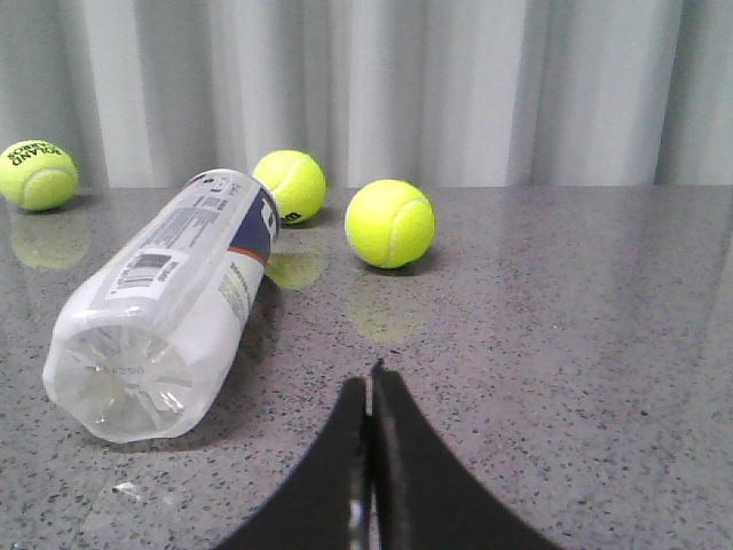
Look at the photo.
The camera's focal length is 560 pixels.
**Is it pixel (x=33, y=91) or pixel (x=40, y=356) that's closer to the camera?**
pixel (x=40, y=356)

**Is it pixel (x=581, y=500) or pixel (x=386, y=155) that's closer to the camera?**
pixel (x=581, y=500)

**Is it pixel (x=46, y=91) or pixel (x=562, y=418) that's closer to the camera?**
pixel (x=562, y=418)

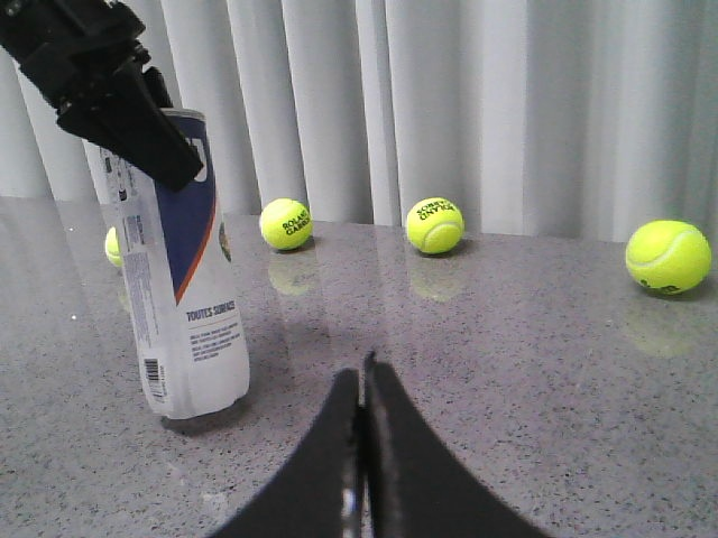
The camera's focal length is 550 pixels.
**Is it pixel (x=608, y=337) or pixel (x=466, y=148) that's closer to the camera?**
pixel (x=608, y=337)

**Is it pixel (x=394, y=502) or pixel (x=463, y=416) that's closer to the camera?**
pixel (x=394, y=502)

**Is it pixel (x=512, y=77) or pixel (x=364, y=515) that's closer to the camera?**
pixel (x=364, y=515)

